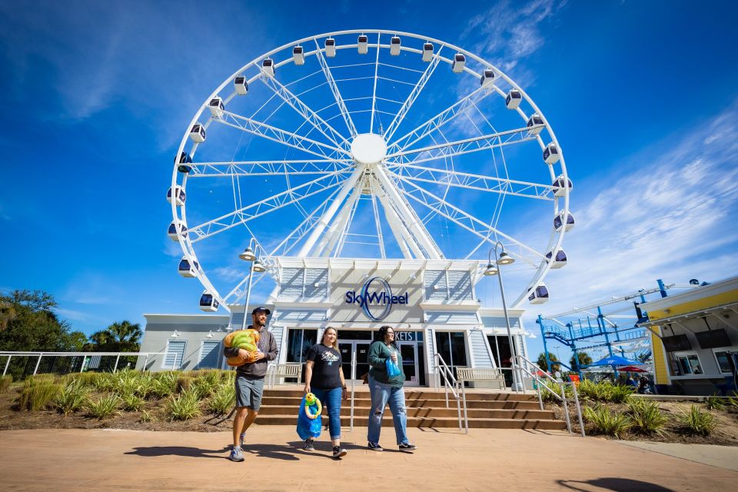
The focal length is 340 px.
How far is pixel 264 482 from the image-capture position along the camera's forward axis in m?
2.93

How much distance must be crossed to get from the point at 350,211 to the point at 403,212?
2994 millimetres

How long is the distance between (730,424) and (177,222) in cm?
1963

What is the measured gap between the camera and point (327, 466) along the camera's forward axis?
11.9 ft

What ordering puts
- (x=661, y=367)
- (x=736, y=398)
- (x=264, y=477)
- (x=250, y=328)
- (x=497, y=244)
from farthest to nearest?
1. (x=661, y=367)
2. (x=497, y=244)
3. (x=736, y=398)
4. (x=250, y=328)
5. (x=264, y=477)

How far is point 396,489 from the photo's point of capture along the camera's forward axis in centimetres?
291

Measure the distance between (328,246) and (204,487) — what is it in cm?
1612

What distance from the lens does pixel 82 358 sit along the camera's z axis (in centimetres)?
1469

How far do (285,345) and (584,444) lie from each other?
1268 cm

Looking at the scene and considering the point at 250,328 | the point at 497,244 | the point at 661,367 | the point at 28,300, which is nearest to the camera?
the point at 250,328

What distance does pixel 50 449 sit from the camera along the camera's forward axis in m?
4.23

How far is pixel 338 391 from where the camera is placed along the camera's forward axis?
4.51m

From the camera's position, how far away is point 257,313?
4.36 m

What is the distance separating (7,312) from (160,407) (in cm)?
3378

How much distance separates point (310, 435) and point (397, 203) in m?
14.8

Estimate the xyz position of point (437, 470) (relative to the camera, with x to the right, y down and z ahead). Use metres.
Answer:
(0.72, 2.37, 3.62)

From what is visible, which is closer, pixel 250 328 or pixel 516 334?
pixel 250 328

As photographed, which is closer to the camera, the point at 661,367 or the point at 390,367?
the point at 390,367

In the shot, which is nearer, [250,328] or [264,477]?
[264,477]

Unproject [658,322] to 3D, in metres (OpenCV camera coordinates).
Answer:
(15.02, 3.97, 17.83)

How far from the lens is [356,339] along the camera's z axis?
53.8ft

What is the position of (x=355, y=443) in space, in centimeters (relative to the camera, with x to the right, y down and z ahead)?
(-20, 293, 509)

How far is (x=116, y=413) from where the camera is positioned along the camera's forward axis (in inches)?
273
